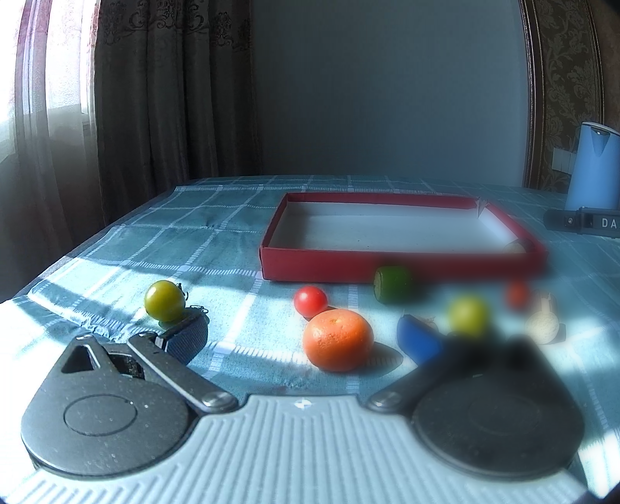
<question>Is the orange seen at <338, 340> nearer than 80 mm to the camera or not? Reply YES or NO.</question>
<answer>NO</answer>
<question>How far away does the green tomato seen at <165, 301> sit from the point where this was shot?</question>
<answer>211 mm</answer>
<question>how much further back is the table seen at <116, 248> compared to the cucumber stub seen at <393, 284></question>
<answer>123 mm</answer>
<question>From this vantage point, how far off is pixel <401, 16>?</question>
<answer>902 mm</answer>
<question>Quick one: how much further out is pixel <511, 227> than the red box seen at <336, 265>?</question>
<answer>70 mm</answer>
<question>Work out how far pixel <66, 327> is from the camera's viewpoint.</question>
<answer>197 mm</answer>
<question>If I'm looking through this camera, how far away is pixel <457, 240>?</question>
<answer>347 mm</answer>
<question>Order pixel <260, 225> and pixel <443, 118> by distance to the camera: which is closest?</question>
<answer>Pixel <260, 225></answer>
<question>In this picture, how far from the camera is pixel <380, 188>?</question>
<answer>589 mm</answer>
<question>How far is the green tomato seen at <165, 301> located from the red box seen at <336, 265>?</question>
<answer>150 mm</answer>
